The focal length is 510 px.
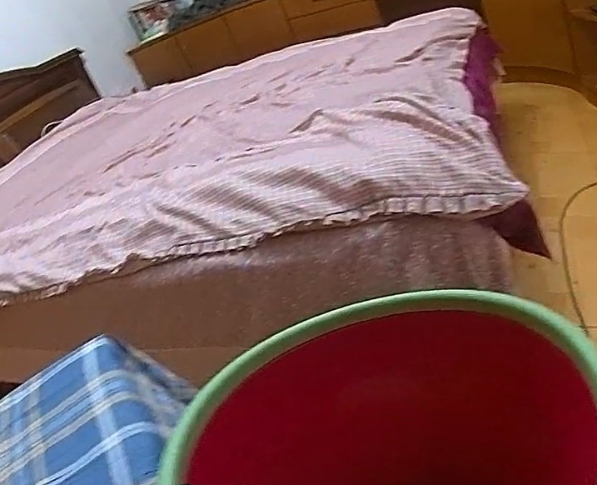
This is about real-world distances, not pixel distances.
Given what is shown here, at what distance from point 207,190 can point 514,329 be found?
66.4 cm

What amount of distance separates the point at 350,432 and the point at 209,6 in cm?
317.8

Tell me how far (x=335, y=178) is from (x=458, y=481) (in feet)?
1.494

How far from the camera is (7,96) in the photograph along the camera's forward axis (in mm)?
2364

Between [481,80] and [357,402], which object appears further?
[481,80]

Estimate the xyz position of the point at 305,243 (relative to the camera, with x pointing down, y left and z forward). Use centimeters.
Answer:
(0.2, -0.9, 73.0)

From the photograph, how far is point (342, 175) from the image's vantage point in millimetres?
716

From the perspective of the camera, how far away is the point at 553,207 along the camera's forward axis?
4.699 ft

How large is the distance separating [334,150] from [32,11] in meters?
2.793

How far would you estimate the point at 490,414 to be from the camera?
1.049 ft

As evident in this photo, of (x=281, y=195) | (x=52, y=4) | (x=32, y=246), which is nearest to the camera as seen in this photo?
(x=281, y=195)

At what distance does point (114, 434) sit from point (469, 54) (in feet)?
4.655

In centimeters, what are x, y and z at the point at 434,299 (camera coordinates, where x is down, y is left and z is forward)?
(3.3, -8.7, 31.9)

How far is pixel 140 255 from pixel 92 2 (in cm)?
301.9

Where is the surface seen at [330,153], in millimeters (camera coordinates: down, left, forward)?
(-136, -50, 770)

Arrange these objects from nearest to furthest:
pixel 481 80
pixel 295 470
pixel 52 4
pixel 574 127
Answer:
pixel 295 470, pixel 481 80, pixel 574 127, pixel 52 4

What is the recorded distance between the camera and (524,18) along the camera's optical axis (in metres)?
2.314

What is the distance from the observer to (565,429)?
0.825ft

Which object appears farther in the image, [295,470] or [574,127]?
[574,127]

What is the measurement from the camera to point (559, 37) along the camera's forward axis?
2225 millimetres

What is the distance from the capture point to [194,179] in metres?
0.937

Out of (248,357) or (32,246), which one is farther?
(32,246)

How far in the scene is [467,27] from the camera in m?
1.641
